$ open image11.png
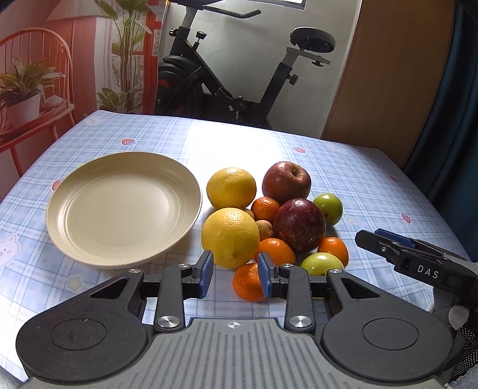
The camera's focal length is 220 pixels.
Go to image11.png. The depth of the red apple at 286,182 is 0.268m.
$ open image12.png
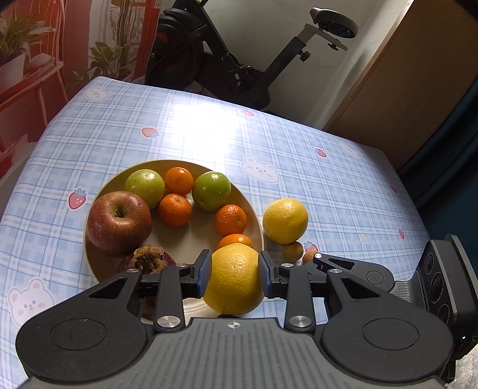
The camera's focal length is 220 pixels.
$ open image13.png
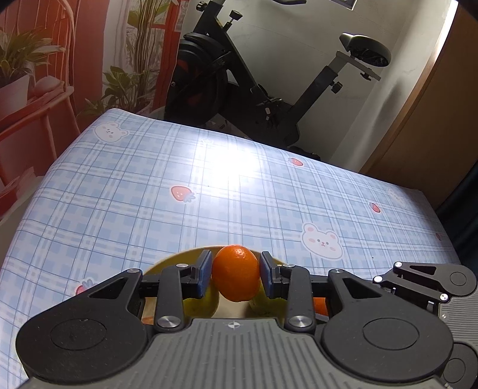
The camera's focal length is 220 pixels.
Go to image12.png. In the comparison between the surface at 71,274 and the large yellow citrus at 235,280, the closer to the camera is the large yellow citrus at 235,280.
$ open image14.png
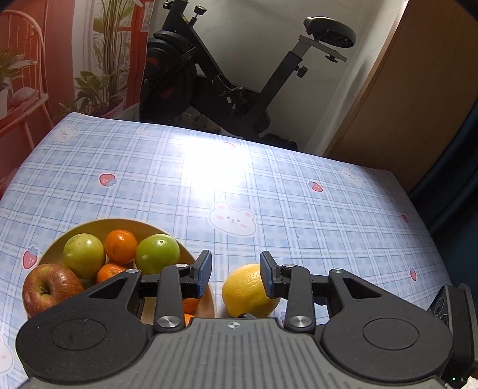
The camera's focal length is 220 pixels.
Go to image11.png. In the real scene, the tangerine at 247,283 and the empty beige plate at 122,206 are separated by 0.176m, point to point.
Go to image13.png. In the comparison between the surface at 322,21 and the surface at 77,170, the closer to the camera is the surface at 77,170.
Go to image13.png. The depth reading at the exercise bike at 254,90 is 0.704m.
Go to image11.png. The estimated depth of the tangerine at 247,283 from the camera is 0.182m.
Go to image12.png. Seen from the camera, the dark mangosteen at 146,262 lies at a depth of 0.155m.
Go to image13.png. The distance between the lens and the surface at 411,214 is 0.404m.
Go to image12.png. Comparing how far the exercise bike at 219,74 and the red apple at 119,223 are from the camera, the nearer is the red apple.
